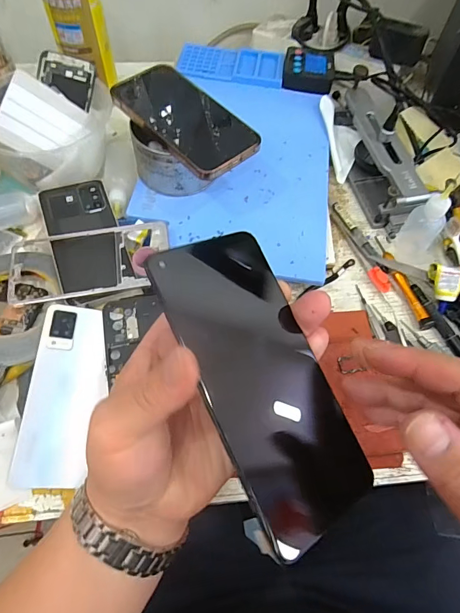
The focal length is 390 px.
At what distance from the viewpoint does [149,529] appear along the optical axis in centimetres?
22.7

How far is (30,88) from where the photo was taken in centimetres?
40.5

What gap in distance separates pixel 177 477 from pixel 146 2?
2.523ft

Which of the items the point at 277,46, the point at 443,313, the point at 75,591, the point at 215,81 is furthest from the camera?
the point at 277,46

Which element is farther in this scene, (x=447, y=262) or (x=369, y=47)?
(x=369, y=47)

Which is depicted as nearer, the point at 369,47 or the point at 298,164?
the point at 298,164

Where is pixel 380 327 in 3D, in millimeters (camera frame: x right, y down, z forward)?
(152, 22, 397)

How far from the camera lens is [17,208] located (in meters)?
0.45

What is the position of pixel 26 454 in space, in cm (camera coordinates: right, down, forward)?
(-16.6, 12.1, 32.1)

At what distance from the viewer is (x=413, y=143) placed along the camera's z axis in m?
0.52

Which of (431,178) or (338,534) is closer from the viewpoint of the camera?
(338,534)

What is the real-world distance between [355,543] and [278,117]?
529 mm

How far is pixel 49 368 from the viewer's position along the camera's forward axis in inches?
13.57

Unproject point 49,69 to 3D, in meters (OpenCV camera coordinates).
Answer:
(-0.207, -0.271, 0.450)

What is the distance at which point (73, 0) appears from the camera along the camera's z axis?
0.44 m

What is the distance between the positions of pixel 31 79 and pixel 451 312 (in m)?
0.50

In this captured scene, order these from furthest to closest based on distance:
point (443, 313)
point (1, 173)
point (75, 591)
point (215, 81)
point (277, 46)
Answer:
point (277, 46), point (215, 81), point (1, 173), point (443, 313), point (75, 591)

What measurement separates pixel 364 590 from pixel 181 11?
87.6 centimetres

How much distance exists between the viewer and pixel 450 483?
0.16 metres

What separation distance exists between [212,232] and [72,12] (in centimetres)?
30.5

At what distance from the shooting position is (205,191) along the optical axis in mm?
452

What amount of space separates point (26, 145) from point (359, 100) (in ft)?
1.35

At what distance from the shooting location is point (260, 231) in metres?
0.43
